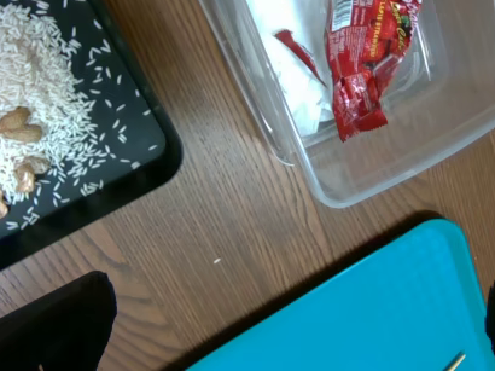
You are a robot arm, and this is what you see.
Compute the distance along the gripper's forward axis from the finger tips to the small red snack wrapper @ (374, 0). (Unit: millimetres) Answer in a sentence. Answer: The small red snack wrapper @ (374, 0) lies ahead of the gripper tips, along the gripper axis, by 215 mm.
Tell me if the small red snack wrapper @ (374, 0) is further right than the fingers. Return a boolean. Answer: True
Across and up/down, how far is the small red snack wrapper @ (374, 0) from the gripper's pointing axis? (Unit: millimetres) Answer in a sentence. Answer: To center the small red snack wrapper @ (374, 0) on the tool axis, the gripper moves 49 mm to the right and 49 mm up.
